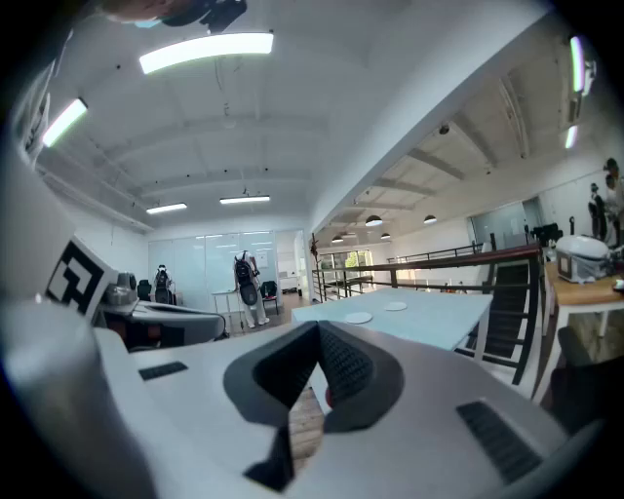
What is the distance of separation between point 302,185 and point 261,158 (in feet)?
4.761

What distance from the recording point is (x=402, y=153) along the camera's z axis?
127.6cm

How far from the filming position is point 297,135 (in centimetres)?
263.7

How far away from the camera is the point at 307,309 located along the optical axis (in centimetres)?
110.0

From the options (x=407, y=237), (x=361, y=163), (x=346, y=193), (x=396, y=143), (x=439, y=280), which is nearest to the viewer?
(x=396, y=143)

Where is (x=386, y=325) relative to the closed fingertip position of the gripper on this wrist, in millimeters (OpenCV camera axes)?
(344, 314, 517)

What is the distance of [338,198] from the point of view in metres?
2.523

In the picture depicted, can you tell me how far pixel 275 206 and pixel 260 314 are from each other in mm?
3249

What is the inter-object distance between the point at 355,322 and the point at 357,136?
7.453ft

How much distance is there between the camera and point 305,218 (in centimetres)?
481.0

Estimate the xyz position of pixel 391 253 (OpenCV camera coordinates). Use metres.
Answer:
(3.498, 0.236, 6.440)

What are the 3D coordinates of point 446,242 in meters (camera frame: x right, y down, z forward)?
(5.356, -0.276, 4.935)

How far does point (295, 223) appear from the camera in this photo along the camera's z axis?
15.407ft

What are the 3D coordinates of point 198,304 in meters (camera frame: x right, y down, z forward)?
(-3.477, 1.645, 3.506)

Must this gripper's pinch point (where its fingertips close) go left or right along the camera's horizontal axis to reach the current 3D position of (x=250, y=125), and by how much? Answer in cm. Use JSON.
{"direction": "left", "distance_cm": 124.9}

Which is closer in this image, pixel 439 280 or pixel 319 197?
pixel 319 197

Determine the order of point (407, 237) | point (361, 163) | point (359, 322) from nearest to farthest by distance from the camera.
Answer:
point (359, 322) < point (361, 163) < point (407, 237)

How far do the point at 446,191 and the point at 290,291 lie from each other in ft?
25.086

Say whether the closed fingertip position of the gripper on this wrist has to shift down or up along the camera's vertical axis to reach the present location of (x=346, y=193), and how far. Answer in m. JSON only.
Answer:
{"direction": "up", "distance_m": 0.932}

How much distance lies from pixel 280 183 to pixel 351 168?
254.3cm

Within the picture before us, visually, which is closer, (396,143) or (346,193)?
(396,143)

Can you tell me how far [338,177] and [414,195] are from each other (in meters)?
4.856

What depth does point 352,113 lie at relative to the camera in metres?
1.748

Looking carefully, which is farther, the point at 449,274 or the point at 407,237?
the point at 407,237

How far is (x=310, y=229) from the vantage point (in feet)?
15.025

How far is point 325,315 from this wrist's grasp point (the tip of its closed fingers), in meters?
0.906

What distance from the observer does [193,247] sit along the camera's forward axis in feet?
12.220
